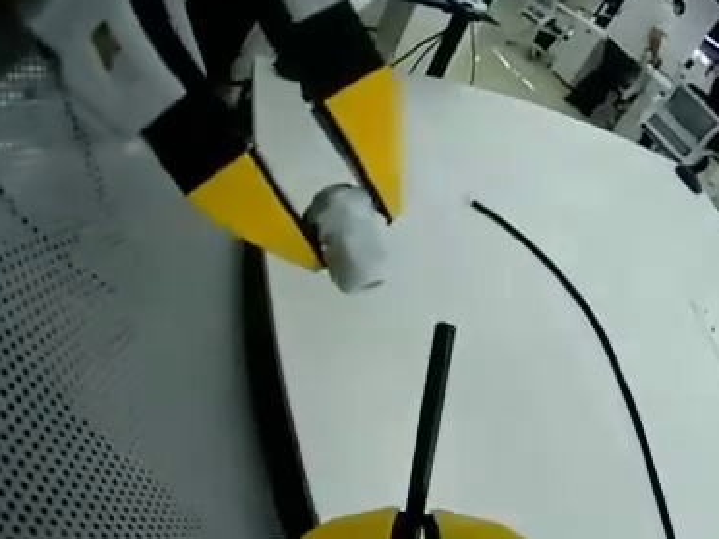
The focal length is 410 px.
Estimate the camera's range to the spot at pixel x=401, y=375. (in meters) 0.273 m
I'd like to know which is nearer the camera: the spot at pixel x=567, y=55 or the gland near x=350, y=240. the gland near x=350, y=240
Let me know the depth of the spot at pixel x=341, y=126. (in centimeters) 10.6 cm
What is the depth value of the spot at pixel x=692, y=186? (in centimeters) 80.7 cm
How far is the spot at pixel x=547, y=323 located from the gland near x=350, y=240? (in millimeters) 289 mm
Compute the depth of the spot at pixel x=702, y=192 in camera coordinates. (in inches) 33.6 in
